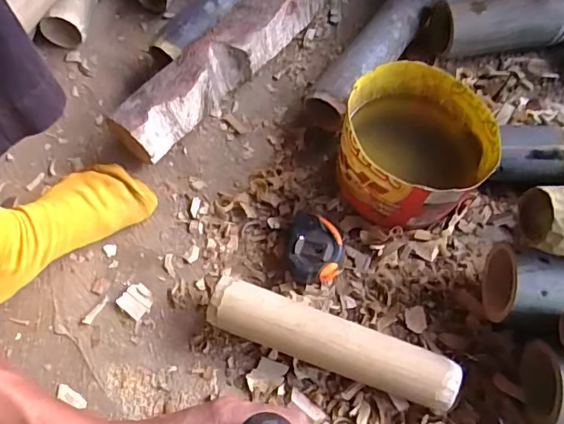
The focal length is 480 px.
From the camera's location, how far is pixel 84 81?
2.011 feet

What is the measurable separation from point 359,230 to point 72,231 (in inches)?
11.77

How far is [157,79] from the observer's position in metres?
0.529

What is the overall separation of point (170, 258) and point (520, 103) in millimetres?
437

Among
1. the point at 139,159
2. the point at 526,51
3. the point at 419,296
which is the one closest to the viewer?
the point at 419,296

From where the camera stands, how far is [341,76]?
546 millimetres

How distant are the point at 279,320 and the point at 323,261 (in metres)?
0.077

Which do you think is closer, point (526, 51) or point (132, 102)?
point (132, 102)

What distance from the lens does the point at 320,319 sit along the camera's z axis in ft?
1.438

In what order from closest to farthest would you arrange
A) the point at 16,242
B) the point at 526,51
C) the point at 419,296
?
the point at 16,242 → the point at 419,296 → the point at 526,51

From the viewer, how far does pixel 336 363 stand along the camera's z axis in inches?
17.13

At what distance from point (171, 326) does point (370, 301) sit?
20.4cm

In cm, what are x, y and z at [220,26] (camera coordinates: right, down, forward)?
(-7.0, -21.1, 55.1)

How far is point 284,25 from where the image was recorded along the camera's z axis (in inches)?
23.14

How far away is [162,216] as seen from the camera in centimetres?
54.2

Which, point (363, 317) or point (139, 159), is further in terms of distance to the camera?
point (139, 159)

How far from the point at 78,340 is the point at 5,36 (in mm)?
289

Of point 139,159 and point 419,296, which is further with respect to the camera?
point 139,159

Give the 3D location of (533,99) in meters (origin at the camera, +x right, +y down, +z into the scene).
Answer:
(0.298, -0.133, 0.572)

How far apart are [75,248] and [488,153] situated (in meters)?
0.438

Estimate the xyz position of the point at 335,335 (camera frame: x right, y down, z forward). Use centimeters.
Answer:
(4.8, 11.0, 43.2)

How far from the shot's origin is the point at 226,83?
1.922 feet

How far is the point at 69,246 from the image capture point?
0.501 meters
